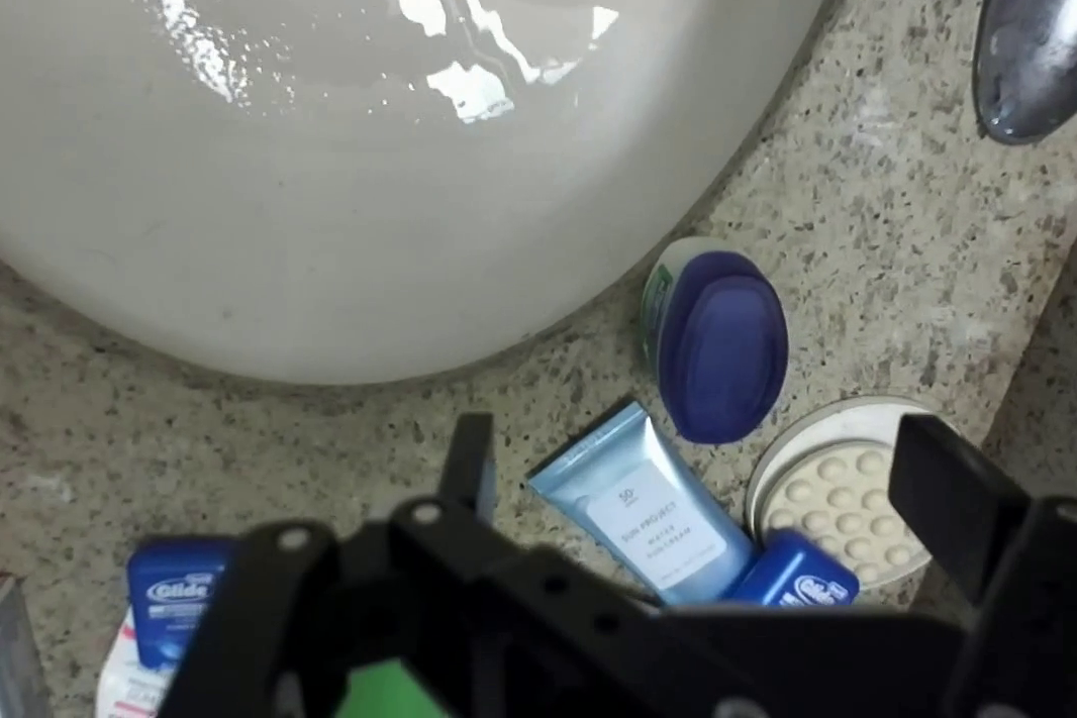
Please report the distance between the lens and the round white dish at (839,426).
The estimated depth of the round white dish at (839,426) from the camera is 0.269 meters.
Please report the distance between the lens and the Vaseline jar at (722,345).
The estimated depth of the Vaseline jar at (722,345) from the camera is 0.202 meters.
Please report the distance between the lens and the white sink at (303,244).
The estimated depth of the white sink at (303,244) from the camera is 0.248 meters.
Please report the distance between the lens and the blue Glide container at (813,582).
The estimated depth of the blue Glide container at (813,582) from the camera is 0.270 meters.
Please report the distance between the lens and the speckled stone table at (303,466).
The estimated depth of the speckled stone table at (303,466) from the camera is 0.276 meters.
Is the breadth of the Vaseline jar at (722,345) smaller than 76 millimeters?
Yep.
